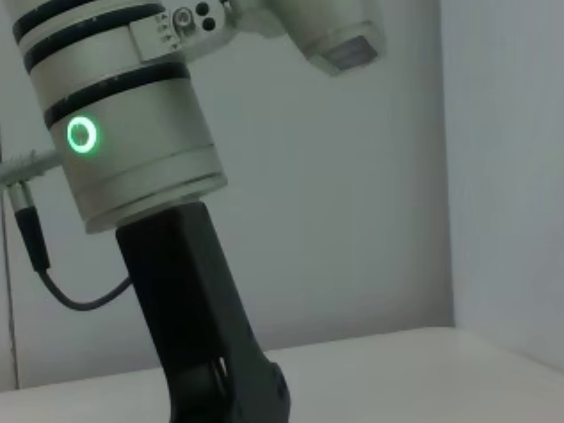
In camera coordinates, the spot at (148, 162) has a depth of fourteen inches.
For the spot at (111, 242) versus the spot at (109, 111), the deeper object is the spot at (111, 242).
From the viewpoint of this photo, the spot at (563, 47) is twenty-nine inches away.
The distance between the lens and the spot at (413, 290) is thirty-seven inches.
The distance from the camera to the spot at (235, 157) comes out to thirty-three inches.
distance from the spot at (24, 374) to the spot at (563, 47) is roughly eighteen inches
